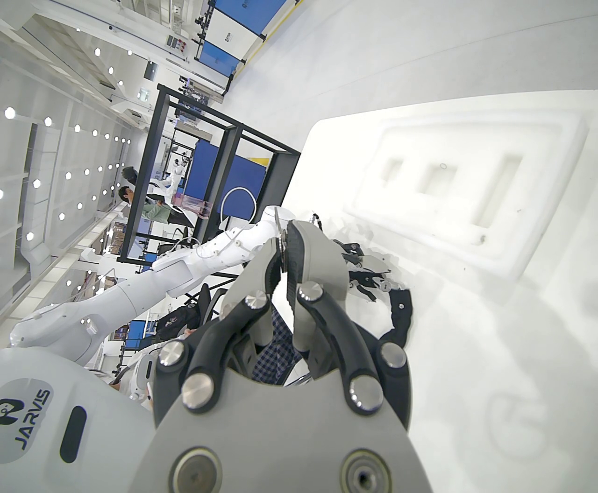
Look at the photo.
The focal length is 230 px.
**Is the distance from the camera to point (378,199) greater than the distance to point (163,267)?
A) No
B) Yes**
A

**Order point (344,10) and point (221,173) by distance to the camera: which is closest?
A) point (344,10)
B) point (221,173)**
B

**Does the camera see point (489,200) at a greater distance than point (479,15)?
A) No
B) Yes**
A

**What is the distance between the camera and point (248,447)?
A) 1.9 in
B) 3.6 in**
A

